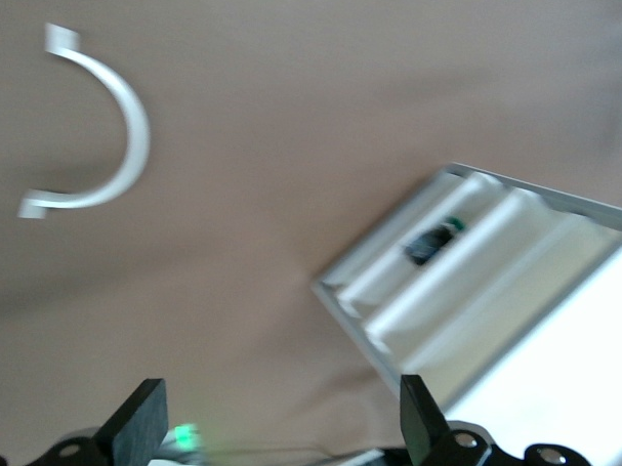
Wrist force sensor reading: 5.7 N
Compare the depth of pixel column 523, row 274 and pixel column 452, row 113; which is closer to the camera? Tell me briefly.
Pixel column 523, row 274, it seems.
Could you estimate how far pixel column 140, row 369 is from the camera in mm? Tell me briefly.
Roughly 556 millimeters.
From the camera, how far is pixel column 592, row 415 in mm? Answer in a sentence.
It's 438 millimeters away.
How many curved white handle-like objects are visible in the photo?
There is one curved white handle-like object.
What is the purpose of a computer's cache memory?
Cache memory stores frequently used data so that the processor can access it more quickly.
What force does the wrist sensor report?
It reports 5.7 N.
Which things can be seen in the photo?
The photo shows a curved white piece, a grey-rimmed tray with a small dark item in it, black gripper fingers, a green glow and a brownish surface.
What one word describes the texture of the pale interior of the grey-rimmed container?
Ridged
